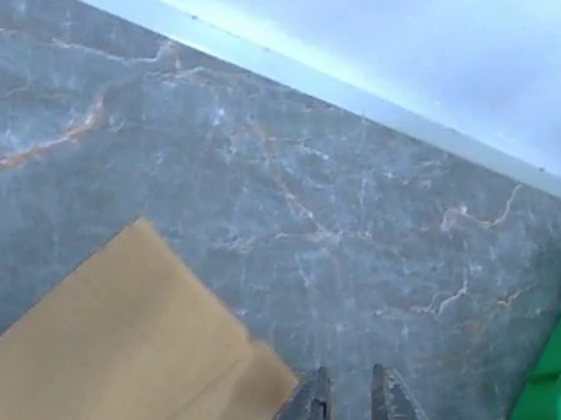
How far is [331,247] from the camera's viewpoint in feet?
1.50

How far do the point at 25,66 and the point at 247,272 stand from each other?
162mm

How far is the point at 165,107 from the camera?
0.43 meters

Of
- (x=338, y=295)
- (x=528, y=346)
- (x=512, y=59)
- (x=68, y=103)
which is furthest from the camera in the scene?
(x=528, y=346)

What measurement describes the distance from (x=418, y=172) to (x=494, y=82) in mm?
86

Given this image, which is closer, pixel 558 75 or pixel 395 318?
pixel 395 318

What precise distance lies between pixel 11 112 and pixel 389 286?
25.1cm

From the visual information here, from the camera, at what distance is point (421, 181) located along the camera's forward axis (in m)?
0.52

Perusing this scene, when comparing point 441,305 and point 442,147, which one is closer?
point 441,305

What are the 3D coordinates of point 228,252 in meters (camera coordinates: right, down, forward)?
(-0.030, 0.026, 0.420)

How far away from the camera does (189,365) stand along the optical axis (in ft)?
0.71

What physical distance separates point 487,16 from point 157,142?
22.3 centimetres

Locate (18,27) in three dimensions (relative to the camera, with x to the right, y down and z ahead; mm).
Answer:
(-138, -96, 403)

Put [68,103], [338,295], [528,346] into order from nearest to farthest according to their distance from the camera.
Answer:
1. [68,103]
2. [338,295]
3. [528,346]

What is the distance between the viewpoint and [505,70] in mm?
499

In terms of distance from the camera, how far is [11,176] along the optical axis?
0.37m

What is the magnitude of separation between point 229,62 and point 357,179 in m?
0.11

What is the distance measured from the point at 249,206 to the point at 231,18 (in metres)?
0.12

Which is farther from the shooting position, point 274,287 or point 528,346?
point 528,346

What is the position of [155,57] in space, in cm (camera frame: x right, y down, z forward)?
(-7.3, -8.9, 43.9)

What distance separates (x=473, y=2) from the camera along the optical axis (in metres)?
0.44

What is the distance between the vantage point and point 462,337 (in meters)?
0.49

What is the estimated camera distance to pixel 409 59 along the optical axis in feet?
1.63
